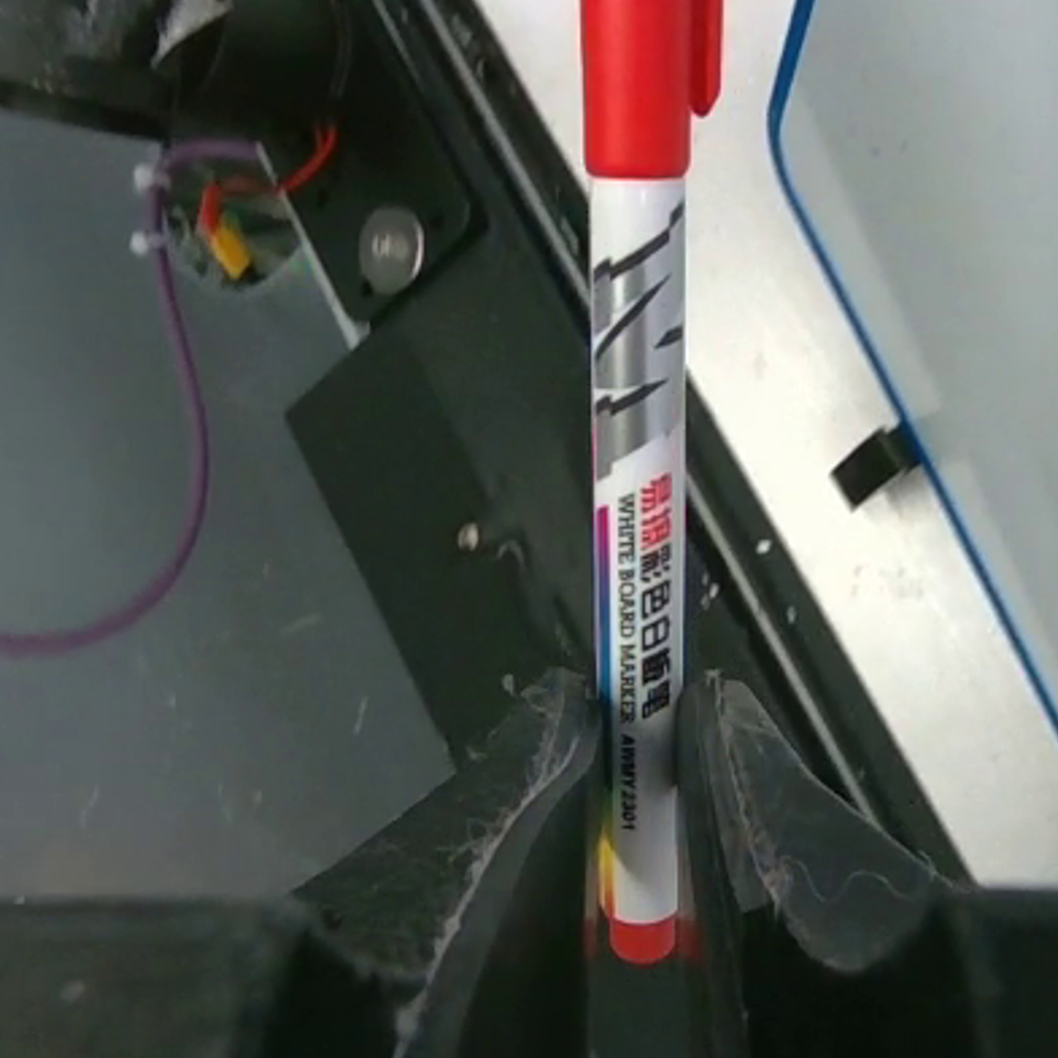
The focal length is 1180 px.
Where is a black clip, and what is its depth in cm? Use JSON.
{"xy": [883, 454], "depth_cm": 31.1}
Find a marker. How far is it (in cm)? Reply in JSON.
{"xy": [659, 90], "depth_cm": 11.3}
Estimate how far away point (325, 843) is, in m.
0.48
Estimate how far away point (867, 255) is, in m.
0.30
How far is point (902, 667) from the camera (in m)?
0.35
